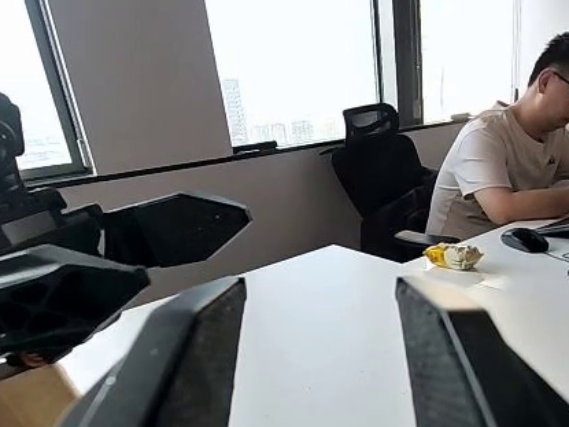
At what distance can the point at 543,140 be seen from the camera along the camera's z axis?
1.034m

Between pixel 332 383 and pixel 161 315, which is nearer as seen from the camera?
pixel 161 315

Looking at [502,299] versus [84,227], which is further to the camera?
[502,299]

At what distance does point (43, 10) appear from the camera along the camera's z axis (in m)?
1.402

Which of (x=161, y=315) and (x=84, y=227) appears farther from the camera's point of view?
(x=84, y=227)

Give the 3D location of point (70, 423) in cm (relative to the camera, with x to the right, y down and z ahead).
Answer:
(-3.1, 3.0, 6.1)

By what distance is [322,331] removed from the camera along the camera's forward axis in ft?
1.823

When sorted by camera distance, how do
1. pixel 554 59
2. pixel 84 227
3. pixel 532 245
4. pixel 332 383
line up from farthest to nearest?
1. pixel 554 59
2. pixel 532 245
3. pixel 332 383
4. pixel 84 227

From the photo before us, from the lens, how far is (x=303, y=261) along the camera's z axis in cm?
85.1

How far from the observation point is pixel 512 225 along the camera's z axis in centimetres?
86.0

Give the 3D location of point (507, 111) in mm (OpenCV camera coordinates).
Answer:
(578, -263, 1055)

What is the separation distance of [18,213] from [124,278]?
0.087 m

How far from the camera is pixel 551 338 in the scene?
430 mm

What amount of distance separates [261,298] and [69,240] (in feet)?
1.717

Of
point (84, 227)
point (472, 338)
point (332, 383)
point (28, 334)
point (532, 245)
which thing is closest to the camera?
point (472, 338)

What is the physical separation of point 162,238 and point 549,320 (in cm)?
47.6

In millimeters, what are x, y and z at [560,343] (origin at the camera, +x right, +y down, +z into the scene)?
(306, 144, 419)

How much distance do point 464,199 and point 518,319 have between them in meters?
0.627

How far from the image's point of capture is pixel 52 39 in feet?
4.598

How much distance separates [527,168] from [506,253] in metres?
0.452

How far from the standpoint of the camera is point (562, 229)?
70.3 cm

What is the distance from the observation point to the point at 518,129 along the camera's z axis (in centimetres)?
103.5

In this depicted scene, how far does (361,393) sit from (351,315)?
174 millimetres
